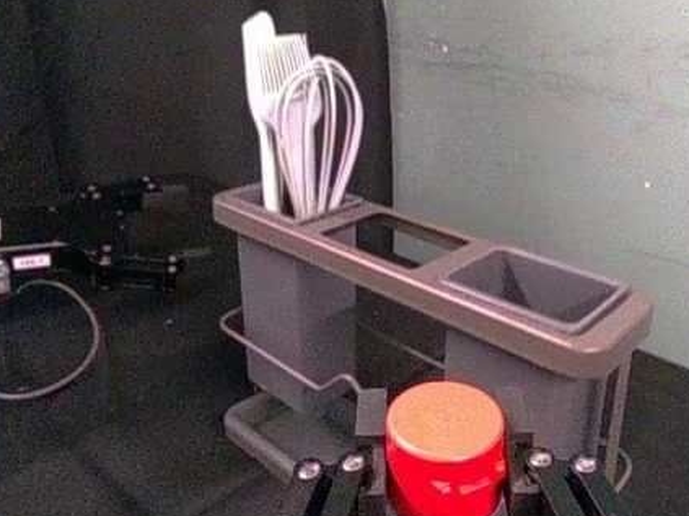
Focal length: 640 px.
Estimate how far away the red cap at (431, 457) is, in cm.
13.1
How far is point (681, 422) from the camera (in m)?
0.430
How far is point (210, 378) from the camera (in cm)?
46.6
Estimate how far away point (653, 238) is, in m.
0.781
